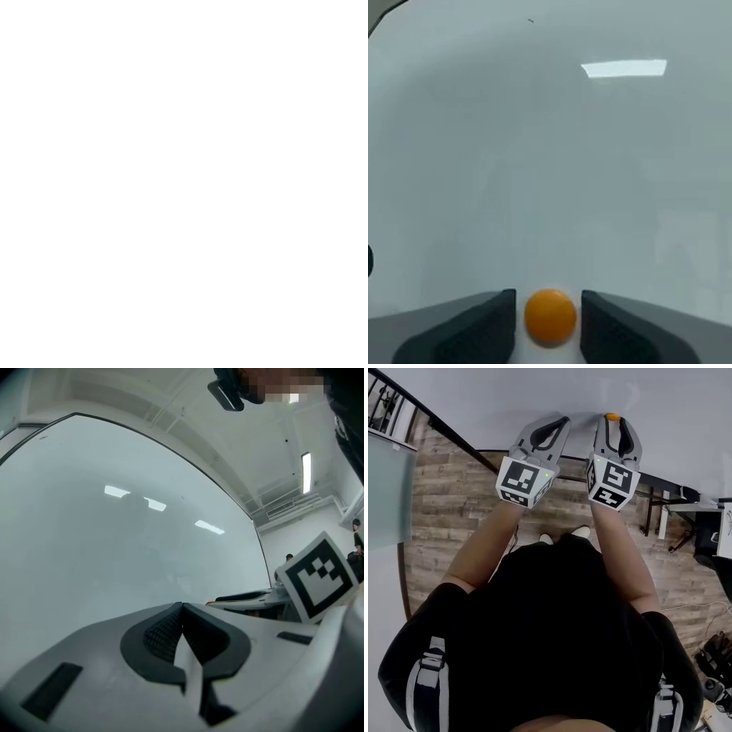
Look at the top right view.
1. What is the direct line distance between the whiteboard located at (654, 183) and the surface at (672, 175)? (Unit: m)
0.013 m
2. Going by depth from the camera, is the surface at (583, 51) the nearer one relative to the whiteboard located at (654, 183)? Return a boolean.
false
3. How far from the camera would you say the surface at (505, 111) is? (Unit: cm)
15.6 cm
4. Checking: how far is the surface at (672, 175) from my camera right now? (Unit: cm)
11.9 cm
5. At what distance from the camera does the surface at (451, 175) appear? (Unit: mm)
149 mm
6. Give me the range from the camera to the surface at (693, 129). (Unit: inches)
4.9 in
